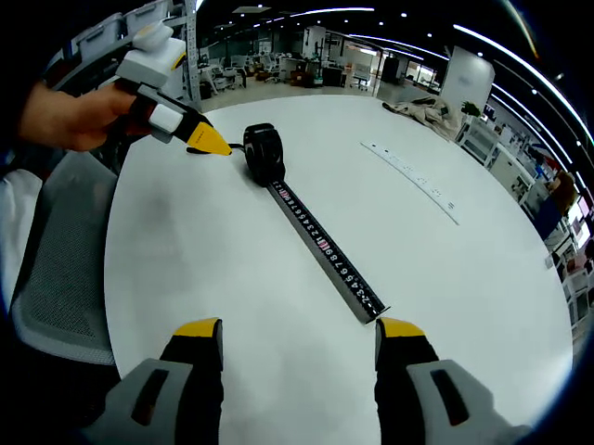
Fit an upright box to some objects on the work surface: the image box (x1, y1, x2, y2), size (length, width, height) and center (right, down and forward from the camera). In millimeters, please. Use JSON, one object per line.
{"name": "black tape measure", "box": [243, 123, 388, 323], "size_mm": [289, 45, 81], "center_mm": [8, -20, 227]}

